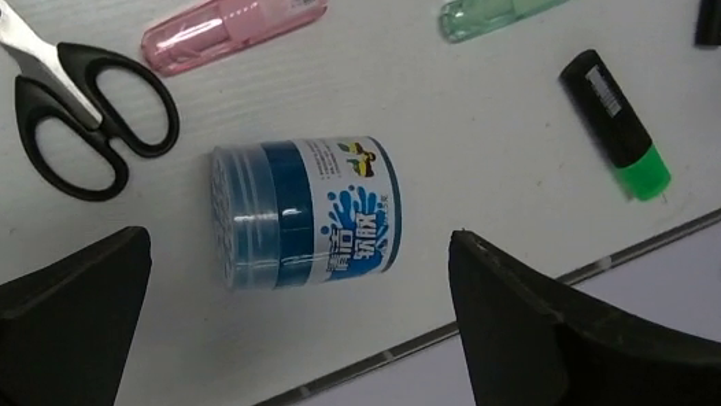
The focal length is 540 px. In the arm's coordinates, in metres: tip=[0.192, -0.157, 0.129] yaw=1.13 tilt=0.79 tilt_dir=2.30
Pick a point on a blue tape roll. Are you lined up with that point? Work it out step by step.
Blue tape roll: pixel (306, 210)
Where the gripper would land if lowered straight down: (245, 198)
Error right in the image ≈ 0.024 m
Error up in the image ≈ -0.005 m
Image right, in the arm's axes = (cos(yaw), sin(yaw)) = (cos(1.13), sin(1.13)) = (0.427, 0.904)
Image up, in the arm's axes = (-sin(yaw), cos(yaw)) = (-0.904, 0.427)
Move = error right × image right + error up × image up = 0.024 × (0.427, 0.904) + (-0.005) × (-0.904, 0.427) = (0.015, 0.020) m
New position = tip + move = (0.192, -0.157) + (0.015, 0.020) = (0.207, -0.137) m
Distance to move = √(0.015² + 0.020²) = 0.025 m
Lined up (within 0.02 m)? 0.025 ≥ 0.02, so no
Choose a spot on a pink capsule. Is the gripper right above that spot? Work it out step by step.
Pink capsule: pixel (237, 17)
Where the gripper would land if lowered straight down: (245, 198)
Error right in the image ≈ 0.008 m
Error up in the image ≈ 0.071 m
Image right, in the arm's axes = (cos(yaw), sin(yaw)) = (cos(1.13), sin(1.13)) = (0.427, 0.904)
Image up, in the arm's axes = (-sin(yaw), cos(yaw)) = (-0.904, 0.427)
Move = error right × image right + error up × image up = 0.008 × (0.427, 0.904) + 0.071 × (-0.904, 0.427) = (-0.061, 0.038) m
New position = tip + move = (0.192, -0.157) + (-0.061, 0.038) = (0.131, -0.119) m
Distance to move = √((-0.061)² + 0.038²) = 0.072 m
Lined up (within 0.02 m)? 0.072 ≥ 0.02, so no
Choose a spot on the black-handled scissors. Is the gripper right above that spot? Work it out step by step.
Black-handled scissors: pixel (66, 93)
Where the gripper would land if lowered straight down: (245, 198)
Error right in the image ≈ -0.063 m
Error up in the image ≈ 0.039 m
Image right, in the arm's axes = (cos(yaw), sin(yaw)) = (cos(1.13), sin(1.13)) = (0.427, 0.904)
Image up, in the arm's axes = (-sin(yaw), cos(yaw)) = (-0.904, 0.427)
Move = error right × image right + error up × image up = -0.063 × (0.427, 0.904) + 0.039 × (-0.904, 0.427) = (-0.062, -0.040) m
New position = tip + move = (0.192, -0.157) + (-0.062, -0.040) = (0.130, -0.197) m
Distance to move = √((-0.062)² + (-0.040)²) = 0.074 m
Lined up (within 0.02 m)? 0.074 ≥ 0.02, so no
